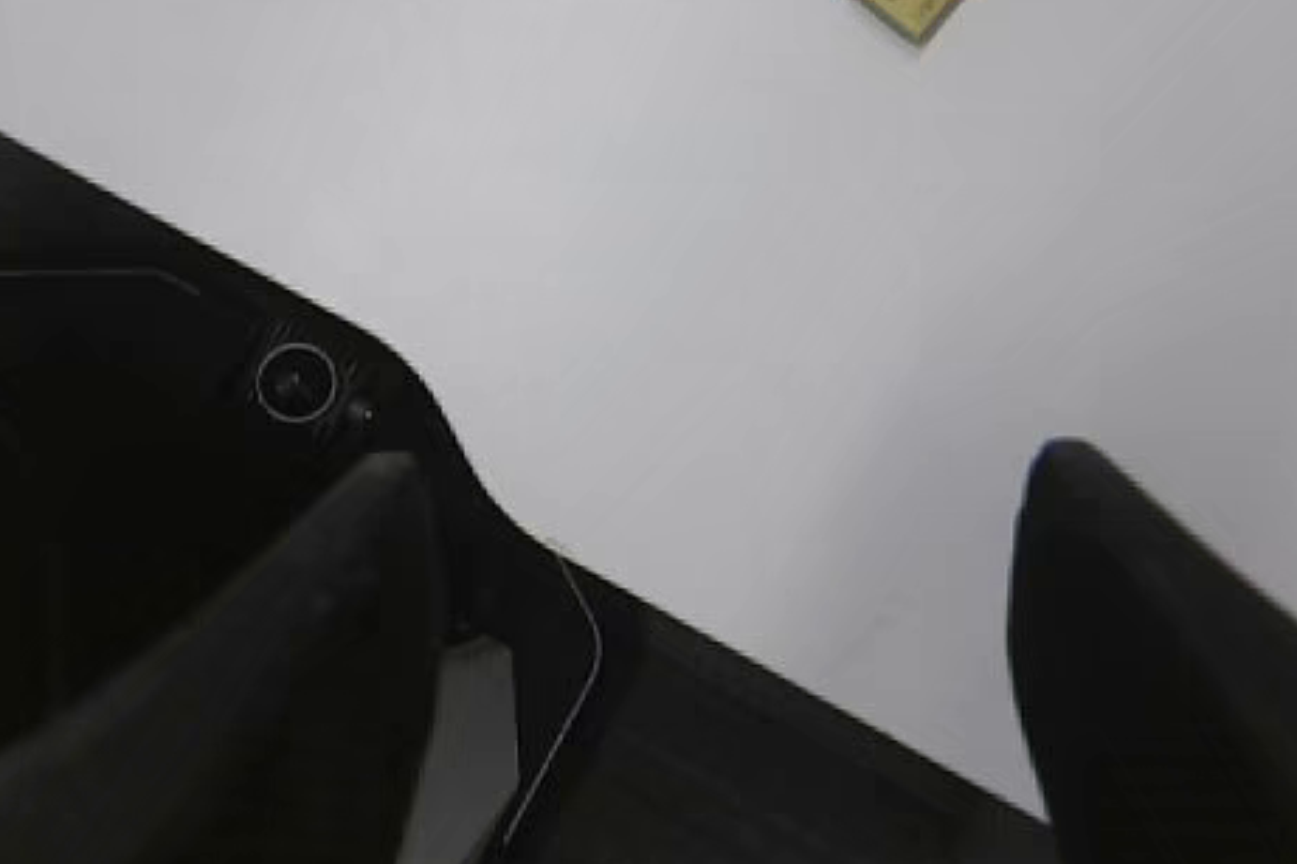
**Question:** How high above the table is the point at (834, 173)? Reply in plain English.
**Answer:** It's 0.0 centimetres up.

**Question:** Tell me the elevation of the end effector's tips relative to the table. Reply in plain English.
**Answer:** The tips are 20.9 centimetres up.

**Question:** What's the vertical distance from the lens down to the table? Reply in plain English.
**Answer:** It's 33.1 centimetres up.

